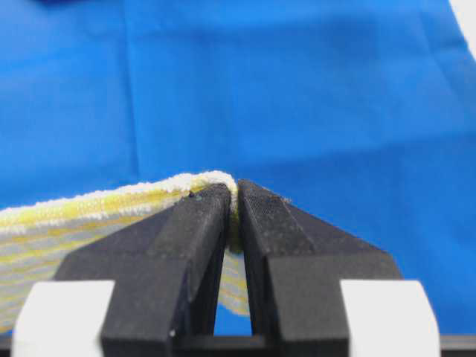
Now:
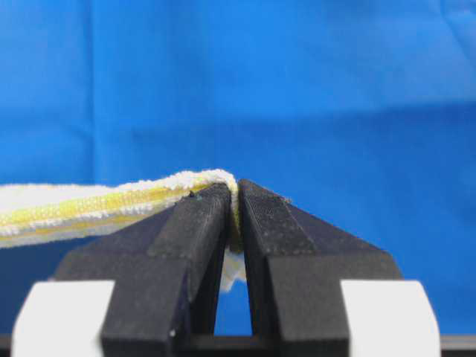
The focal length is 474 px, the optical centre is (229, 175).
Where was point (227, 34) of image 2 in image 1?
[241, 84]
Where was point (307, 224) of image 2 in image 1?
on the gripper
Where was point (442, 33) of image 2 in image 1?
[430, 68]
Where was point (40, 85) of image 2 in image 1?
[89, 141]
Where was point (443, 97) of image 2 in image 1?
[433, 126]
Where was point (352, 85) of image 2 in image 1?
[352, 122]
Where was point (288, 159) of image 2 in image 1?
[301, 190]
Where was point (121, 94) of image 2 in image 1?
[156, 144]
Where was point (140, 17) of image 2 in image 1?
[167, 75]
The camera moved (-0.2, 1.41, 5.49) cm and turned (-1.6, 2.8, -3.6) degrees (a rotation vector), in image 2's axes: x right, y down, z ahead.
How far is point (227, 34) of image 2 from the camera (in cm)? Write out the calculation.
Same point in image 1: (241, 84)
Lens distortion: small
Corrected for the turn = (241, 84) rotated by (1.6, -2.8, 3.6) degrees = (224, 70)
Disparity in y = 70 - 34 = 36 px
Pixels from centre = 70 - 175 = -105 px
Depth = (focal length * move down - pixels from centre * move ahead) / disparity = (474 * 1.41 - (-105) * 5.49) / 36 = (668.34 - (-576.45)) / 36 = 1244.79 / 36 = 34.6 cm
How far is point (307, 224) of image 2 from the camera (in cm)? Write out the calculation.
Same point in image 1: it moves with the camera, so can't triangulate
Depth: about 11.6 cm
